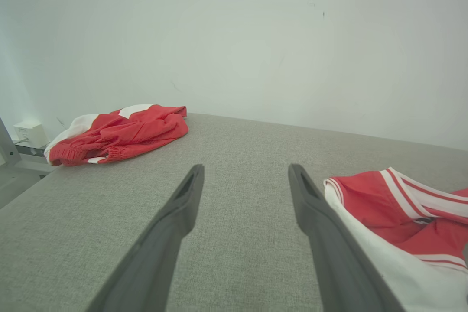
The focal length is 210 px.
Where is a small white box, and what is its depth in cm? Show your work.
Position in the image: (28, 130)
Edges: (26, 122), (36, 148)
Size in the image = √((36 − 26)² + (148 − 122)²) = 28 px
Physical size ≈ 9.6 cm
Depth = focal length × physical size ÷ size in the image = 210 × 9.6 ÷ 28 = 72.0 cm
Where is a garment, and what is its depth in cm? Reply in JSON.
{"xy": [105, 138], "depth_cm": 28.9}
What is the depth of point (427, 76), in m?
0.541
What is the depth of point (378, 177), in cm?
21.8
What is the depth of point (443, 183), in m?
0.313
